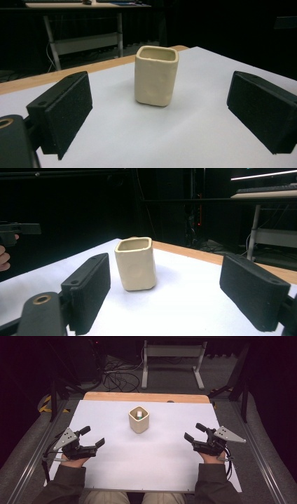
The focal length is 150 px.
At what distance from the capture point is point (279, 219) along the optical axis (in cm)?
157.4

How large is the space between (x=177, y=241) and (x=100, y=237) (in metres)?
0.876

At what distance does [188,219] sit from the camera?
199.8cm

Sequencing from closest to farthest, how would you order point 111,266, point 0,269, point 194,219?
point 0,269
point 111,266
point 194,219

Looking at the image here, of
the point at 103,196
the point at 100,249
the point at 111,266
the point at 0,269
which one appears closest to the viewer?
the point at 0,269

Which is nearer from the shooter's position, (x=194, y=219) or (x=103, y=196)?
(x=103, y=196)

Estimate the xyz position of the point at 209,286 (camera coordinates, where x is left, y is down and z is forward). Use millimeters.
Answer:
(-140, 80, 351)

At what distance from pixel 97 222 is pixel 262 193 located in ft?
4.308

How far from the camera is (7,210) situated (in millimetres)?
882

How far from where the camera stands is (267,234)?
142.2 centimetres

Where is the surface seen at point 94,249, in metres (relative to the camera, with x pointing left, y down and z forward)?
(0.237, -0.010, 0.664)

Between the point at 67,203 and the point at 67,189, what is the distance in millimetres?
99

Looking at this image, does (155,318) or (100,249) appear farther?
(100,249)

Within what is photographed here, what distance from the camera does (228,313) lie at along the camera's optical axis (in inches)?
10.79

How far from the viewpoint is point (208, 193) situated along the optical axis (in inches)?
77.87

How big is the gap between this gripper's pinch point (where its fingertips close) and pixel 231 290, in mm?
49

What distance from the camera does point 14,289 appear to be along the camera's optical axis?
0.424 metres

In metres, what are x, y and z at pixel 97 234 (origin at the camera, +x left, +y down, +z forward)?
(0.442, -0.155, 1.325)

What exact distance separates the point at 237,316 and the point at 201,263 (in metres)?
0.201

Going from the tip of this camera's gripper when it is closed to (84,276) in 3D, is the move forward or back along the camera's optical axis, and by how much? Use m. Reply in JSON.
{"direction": "back", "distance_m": 0.041}

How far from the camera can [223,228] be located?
185.5 cm

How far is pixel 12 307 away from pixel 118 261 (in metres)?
0.276

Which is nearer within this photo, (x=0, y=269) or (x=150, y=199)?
(x=0, y=269)

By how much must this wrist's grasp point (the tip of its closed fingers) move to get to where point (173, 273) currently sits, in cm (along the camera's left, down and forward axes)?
(-5.9, 5.2, 30.6)

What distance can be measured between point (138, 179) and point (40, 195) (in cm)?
83.5

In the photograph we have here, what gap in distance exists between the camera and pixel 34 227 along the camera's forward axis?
363 mm

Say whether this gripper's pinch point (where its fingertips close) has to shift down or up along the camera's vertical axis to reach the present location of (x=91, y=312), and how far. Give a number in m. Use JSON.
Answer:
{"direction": "down", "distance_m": 0.023}
